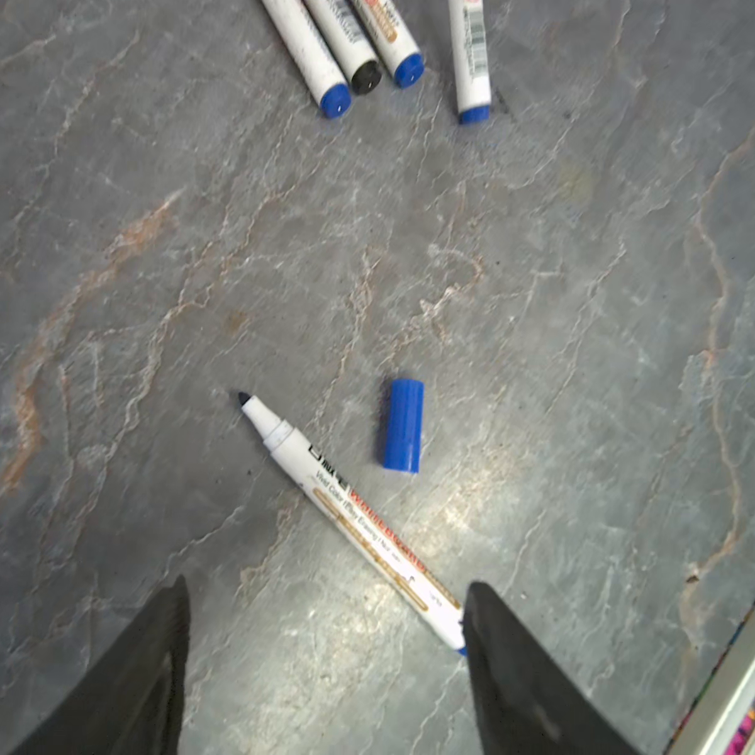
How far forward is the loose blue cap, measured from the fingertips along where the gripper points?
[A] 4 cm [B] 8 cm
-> [B]
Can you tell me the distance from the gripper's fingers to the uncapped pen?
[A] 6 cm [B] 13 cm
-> [A]
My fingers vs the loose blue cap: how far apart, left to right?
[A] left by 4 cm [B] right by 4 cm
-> [B]
